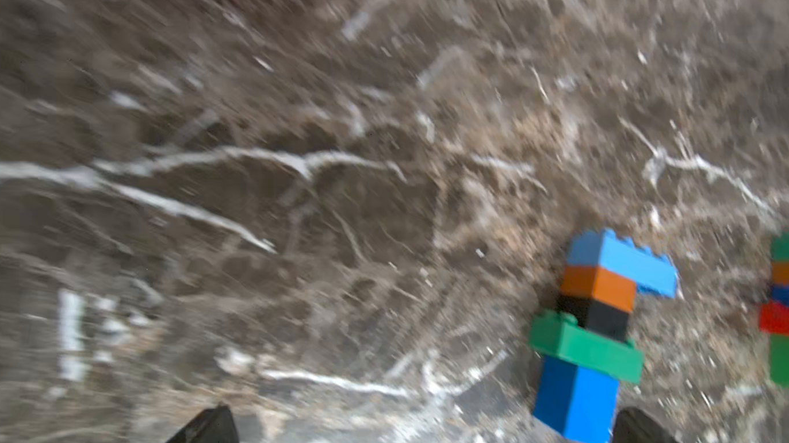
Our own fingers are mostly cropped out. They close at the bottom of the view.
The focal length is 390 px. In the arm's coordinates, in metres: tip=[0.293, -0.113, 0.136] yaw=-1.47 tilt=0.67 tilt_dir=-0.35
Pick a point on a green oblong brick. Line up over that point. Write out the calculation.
Green oblong brick: pixel (560, 338)
Where the gripper would land: (343, 336)
Offset right in the image ~ 0.123 m
Offset up in the image ~ -0.003 m
Image right, in the arm's axes = (cos(yaw), sin(yaw)) = (cos(-1.47), sin(-1.47)) = (0.101, -0.995)
Image up, in the arm's axes = (-sin(yaw), cos(yaw)) = (0.995, 0.101)
Move = offset right * image right + offset up * image up = 0.123 * (0.101, -0.995) + (-0.003) * (0.995, 0.101) = (0.009, -0.123) m
New position = tip + move = (0.293, -0.113) + (0.009, -0.123) = (0.302, -0.236) m
Length of the move = sqrt(0.009**2 + (-0.123)**2) = 0.123 m
Lined up before the move (within 0.02 m)? 0.123 >= 0.02, so no
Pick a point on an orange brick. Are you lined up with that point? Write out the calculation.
Orange brick: pixel (587, 281)
Where the gripper would land: (343, 336)
Offset right in the image ~ 0.149 m
Offset up in the image ~ 0.028 m
Image right, in the arm's axes = (cos(yaw), sin(yaw)) = (cos(-1.47), sin(-1.47)) = (0.101, -0.995)
Image up, in the arm's axes = (-sin(yaw), cos(yaw)) = (0.995, 0.101)
Move = offset right * image right + offset up * image up = 0.149 * (0.101, -0.995) + 0.028 * (0.995, 0.101) = (0.043, -0.145) m
New position = tip + move = (0.293, -0.113) + (0.043, -0.145) = (0.336, -0.258) m
Length of the move = sqrt(0.043**2 + (-0.145)**2) = 0.151 m
Lined up (within 0.02 m)? 0.151 >= 0.02, so no
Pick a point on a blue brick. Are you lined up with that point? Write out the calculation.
Blue brick: pixel (575, 401)
Where the gripper would land: (343, 336)
Offset right in the image ~ 0.132 m
Offset up in the image ~ -0.037 m
Image right, in the arm's axes = (cos(yaw), sin(yaw)) = (cos(-1.47), sin(-1.47)) = (0.101, -0.995)
Image up, in the arm's axes = (-sin(yaw), cos(yaw)) = (0.995, 0.101)
Move = offset right * image right + offset up * image up = 0.132 * (0.101, -0.995) + (-0.037) * (0.995, 0.101) = (-0.023, -0.135) m
New position = tip + move = (0.293, -0.113) + (-0.023, -0.135) = (0.270, -0.248) m
Length of the move = sqrt((-0.023)**2 + (-0.135)**2) = 0.137 m
Lined up (within 0.02 m)? 0.137 >= 0.02, so no
